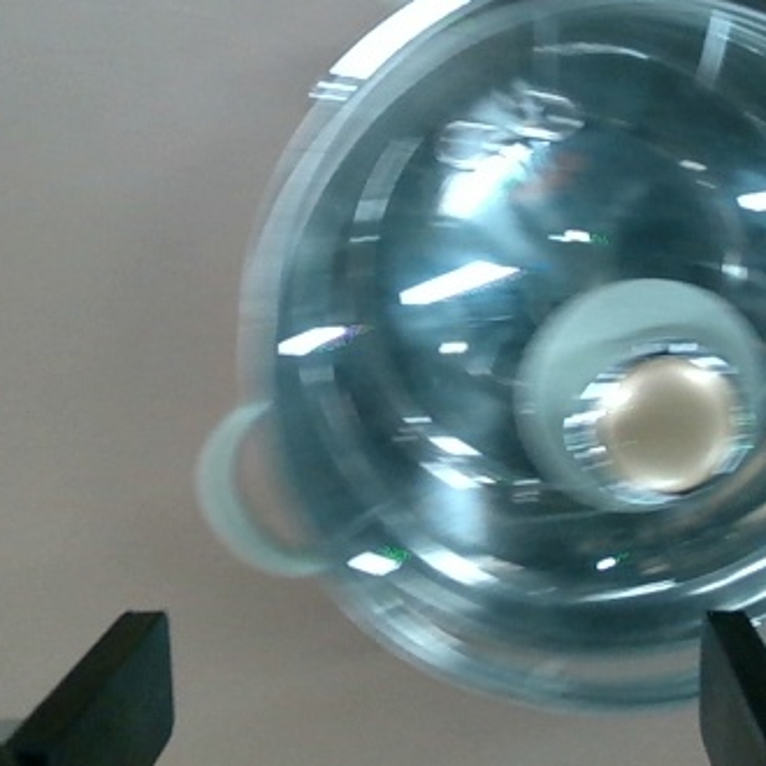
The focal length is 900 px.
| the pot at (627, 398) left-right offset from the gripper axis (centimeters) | right 5 |
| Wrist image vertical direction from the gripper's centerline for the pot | up |
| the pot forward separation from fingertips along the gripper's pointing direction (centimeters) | 9 |
